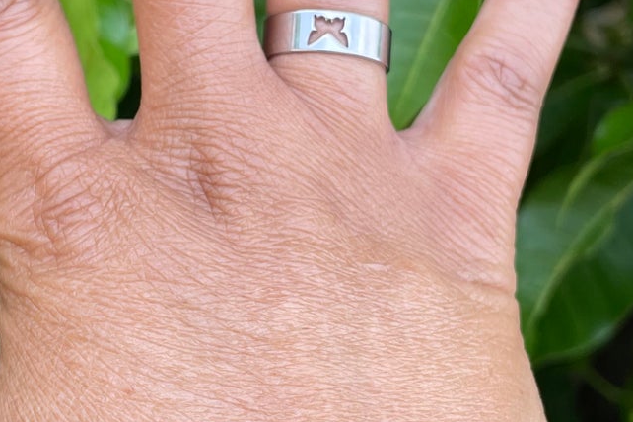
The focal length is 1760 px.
<question>Give me a length estimate for the silver ring near (327, 34).
1: 3.3 centimeters
2: 2.0 centimeters</question>
<answer>2</answer>
<question>Guess how far the silver ring near (327, 34) is from the lens.
1: 27.6 centimeters
2: 55.1 centimeters</question>
<answer>1</answer>
